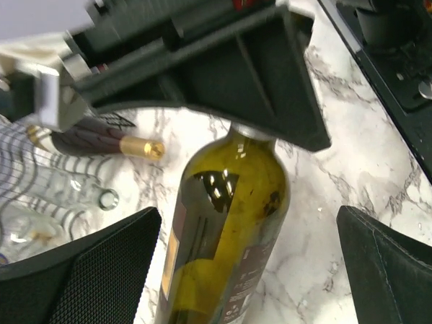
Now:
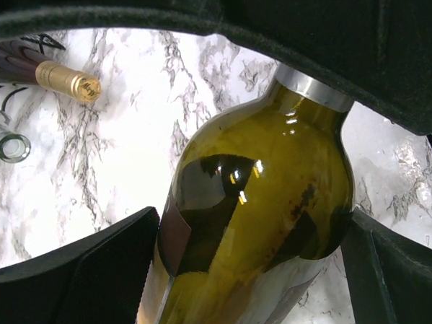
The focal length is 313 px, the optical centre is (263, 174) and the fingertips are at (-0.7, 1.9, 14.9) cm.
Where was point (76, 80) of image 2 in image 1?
[148, 145]
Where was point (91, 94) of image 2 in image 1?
[159, 154]
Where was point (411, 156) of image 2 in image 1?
[399, 165]
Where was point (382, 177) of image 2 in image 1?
[379, 184]
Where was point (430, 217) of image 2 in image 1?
[420, 208]
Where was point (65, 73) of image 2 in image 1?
[140, 142]
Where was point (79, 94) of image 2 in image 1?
[151, 155]
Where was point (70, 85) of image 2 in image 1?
[144, 150]
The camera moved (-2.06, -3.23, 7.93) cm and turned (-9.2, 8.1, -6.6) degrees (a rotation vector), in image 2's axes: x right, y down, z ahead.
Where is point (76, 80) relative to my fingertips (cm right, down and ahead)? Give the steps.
Same point in image 1: (148, 145)
Lens distortion: small, but the parallax is too slight for a reliable depth
Depth by eye ≈ 29.6 cm
Right of the camera ≈ -17.8 cm
Down from the camera ≈ -9.0 cm
Offset = (right, down, depth) − fingertips = (-17.8, -9.0, 29.6) − (-0.7, 1.9, 14.9) = (-17.1, -10.9, 14.7) cm
Would closing now pinch that exact spot? no
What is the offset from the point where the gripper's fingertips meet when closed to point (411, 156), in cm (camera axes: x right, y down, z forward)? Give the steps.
Same point in image 1: (399, 165)
Lens distortion: small
With the camera's turn undone = (399, 165) rotated by (9.2, -8.1, 6.6) degrees = (354, 129)
Parallax in x = 354 − 411 = -57 px
Pixels from centre = 354 − 263 = 91 px
Depth = (focal length × move right − pixels from centre × move ahead) / parallax = (313 × (-2.06) − 91 × 7.93) / (-57) = (-644.78 − 721.63) / (-57) = -1366.41 / (-57) = 24.0 cm
Right of the camera = (x − centre x) × depth / focal length = (411 − 263) × 24.0 / 313 = 11.3 cm
Down from the camera = (y − centre y) × depth / focal length = (156 − 174) × 24.0 / 313 = -1.4 cm
Offset = (right, down, depth) − fingertips = (11.3, -1.4, 24.0) − (-0.7, 1.9, 14.9) = (12.0, -3.3, 9.1) cm
Would closing now pinch that exact spot? no
